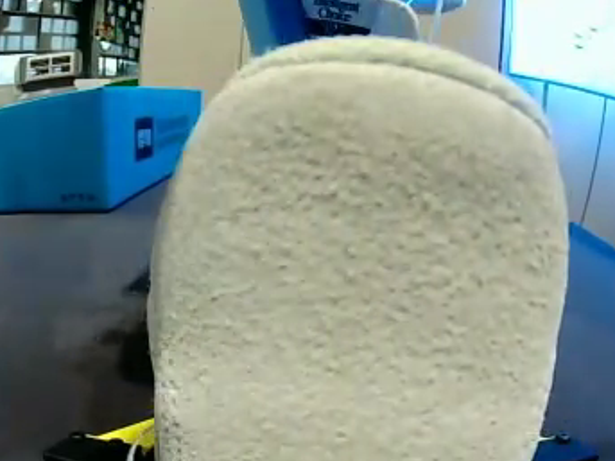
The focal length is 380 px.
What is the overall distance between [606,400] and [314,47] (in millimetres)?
214

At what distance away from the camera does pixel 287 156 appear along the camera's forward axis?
0.146 ft

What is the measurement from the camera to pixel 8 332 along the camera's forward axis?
0.170 metres

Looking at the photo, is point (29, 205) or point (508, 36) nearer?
point (29, 205)

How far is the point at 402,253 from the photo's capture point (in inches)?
1.72

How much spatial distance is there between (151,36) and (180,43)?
270 millimetres

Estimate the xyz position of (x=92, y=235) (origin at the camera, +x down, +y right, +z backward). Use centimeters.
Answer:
(0.0, -20.5, -32.1)

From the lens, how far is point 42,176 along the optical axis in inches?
14.64

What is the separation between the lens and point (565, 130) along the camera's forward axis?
1901 millimetres

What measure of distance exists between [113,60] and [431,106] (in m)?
6.520

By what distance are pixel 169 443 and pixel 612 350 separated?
0.861 feet

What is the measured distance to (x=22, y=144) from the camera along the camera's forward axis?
1.172 feet

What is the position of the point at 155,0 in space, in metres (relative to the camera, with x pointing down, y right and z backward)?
(-1.725, -1.123, -2.271)

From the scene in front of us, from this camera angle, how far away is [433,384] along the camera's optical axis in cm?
4.4

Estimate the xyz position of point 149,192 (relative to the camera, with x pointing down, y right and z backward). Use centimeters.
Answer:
(-5.4, -20.9, -47.2)

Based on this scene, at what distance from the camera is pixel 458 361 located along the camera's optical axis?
0.044m

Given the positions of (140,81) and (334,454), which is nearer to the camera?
(334,454)

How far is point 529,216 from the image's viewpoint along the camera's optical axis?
0.139 feet

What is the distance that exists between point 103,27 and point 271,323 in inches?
262.55

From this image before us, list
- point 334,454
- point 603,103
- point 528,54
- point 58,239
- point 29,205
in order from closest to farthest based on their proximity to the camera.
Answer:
point 334,454 < point 58,239 < point 29,205 < point 528,54 < point 603,103

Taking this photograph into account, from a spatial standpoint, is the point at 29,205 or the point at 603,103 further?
the point at 603,103

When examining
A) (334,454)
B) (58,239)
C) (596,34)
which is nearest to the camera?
(334,454)

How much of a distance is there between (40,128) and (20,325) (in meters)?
0.283
